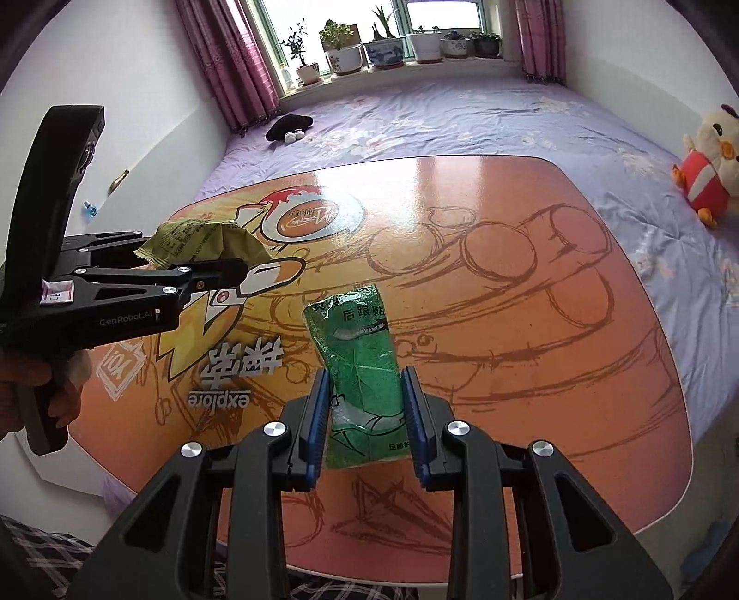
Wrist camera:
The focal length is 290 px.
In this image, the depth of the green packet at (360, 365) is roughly 0.125 m.
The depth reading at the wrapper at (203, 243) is 0.144 m.
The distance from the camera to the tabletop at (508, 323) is 0.157 m.
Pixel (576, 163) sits 0.654 m from the camera.
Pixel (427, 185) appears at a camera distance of 0.263 m.
